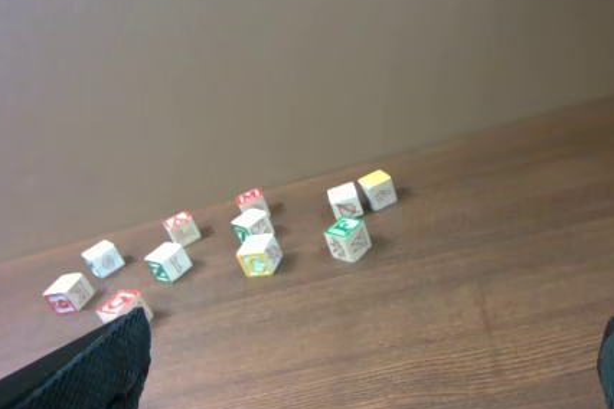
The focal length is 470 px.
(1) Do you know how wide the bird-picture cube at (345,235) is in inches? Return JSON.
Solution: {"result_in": 1.5}
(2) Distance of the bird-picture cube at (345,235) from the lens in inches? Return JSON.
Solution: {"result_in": 17.1}
